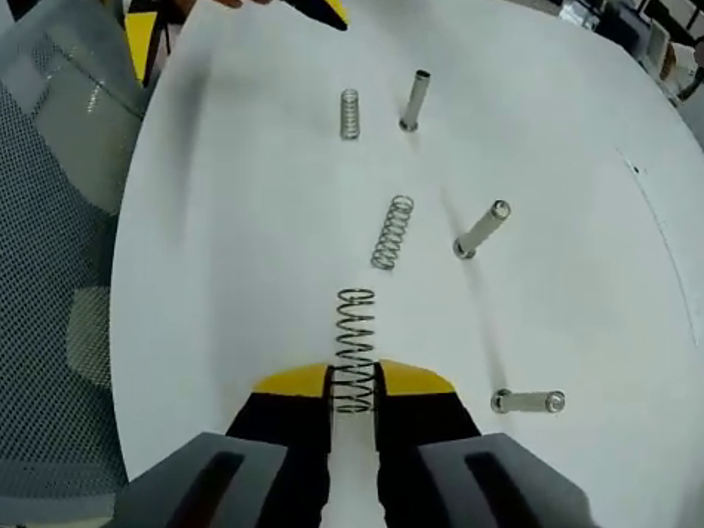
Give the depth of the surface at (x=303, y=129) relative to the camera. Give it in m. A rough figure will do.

Roughly 0.24 m from the viewpoint.

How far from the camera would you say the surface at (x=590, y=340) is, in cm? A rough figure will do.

Estimated at 19 cm.

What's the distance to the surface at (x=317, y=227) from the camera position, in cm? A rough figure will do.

I'd estimate 21 cm.

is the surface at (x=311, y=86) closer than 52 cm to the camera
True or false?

true

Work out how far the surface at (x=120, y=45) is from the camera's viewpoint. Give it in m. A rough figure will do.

Estimated at 0.21 m.

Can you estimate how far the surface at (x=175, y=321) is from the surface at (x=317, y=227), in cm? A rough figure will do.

Close to 11 cm.

